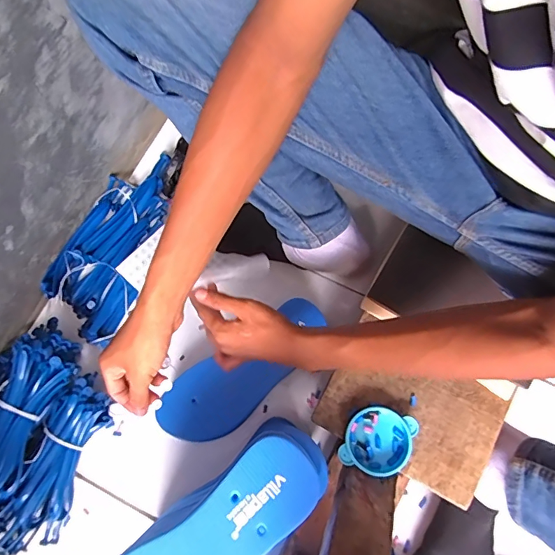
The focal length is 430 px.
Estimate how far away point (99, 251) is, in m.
0.627
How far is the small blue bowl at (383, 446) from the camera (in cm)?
49.4
